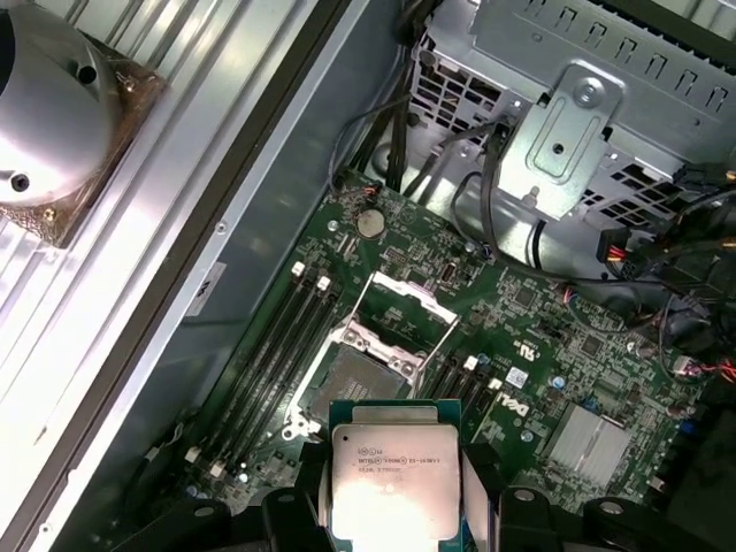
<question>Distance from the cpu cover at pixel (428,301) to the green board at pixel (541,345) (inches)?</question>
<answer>I get 3.4 in.</answer>
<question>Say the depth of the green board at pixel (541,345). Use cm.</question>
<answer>Looks like 32.5 cm.</answer>
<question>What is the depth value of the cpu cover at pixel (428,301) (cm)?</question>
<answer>It's roughly 32.7 cm from the lens.</answer>
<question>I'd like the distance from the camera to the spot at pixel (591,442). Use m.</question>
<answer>I'd estimate 0.311 m.</answer>
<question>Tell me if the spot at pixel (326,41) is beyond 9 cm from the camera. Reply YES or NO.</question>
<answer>YES</answer>
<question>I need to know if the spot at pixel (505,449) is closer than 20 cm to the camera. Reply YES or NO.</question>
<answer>NO</answer>
